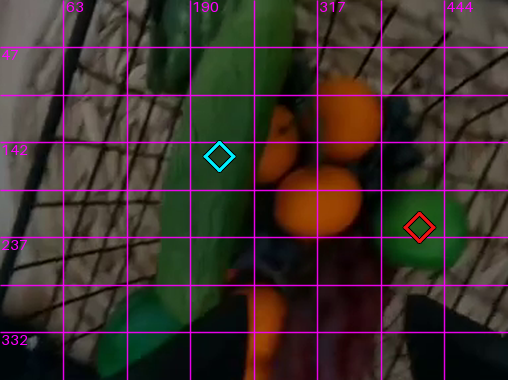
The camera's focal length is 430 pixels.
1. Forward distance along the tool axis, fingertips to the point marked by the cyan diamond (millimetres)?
79 millimetres.
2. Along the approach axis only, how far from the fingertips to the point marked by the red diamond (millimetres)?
The point marked by the red diamond: 119 millimetres.
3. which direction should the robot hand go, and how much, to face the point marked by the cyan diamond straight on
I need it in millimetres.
40 millimetres left and 28 millimetres up, roughly.
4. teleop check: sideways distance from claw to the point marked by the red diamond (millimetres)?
Close to 57 millimetres right.
